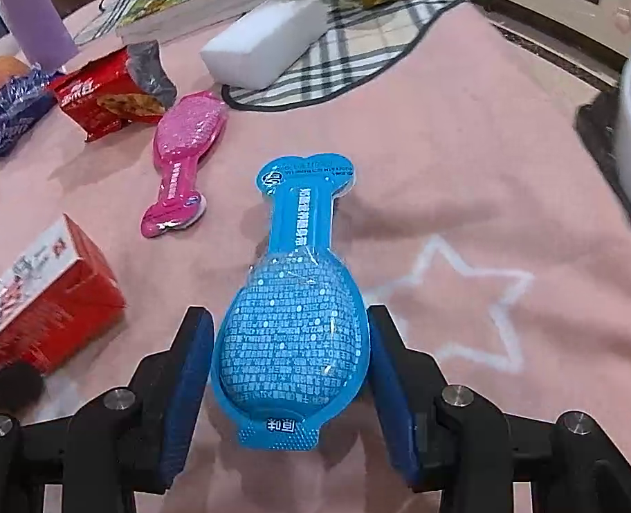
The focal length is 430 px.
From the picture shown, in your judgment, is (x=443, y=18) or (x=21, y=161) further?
(x=21, y=161)

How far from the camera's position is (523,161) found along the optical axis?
15.4 centimetres

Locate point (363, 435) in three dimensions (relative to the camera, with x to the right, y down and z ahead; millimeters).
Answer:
(15, 53, 118)

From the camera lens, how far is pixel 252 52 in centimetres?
22.1

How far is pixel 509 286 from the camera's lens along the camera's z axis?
0.434 ft

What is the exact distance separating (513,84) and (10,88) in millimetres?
387

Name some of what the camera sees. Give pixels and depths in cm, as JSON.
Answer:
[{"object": "blue sachet", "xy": [293, 327], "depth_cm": 10.8}]

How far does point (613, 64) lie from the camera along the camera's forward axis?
0.82 m

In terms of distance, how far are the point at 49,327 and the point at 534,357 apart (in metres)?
0.17

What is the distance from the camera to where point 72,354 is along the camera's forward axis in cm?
16.0

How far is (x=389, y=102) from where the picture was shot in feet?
0.67

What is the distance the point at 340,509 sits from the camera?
106 millimetres

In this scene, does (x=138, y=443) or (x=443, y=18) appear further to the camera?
(x=443, y=18)

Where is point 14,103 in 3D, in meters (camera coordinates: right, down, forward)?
(-0.257, -0.125, 0.280)

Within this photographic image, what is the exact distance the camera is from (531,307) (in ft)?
0.41

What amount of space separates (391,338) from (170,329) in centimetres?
9.4

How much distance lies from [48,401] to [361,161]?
173 mm

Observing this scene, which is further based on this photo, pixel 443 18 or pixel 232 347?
pixel 443 18
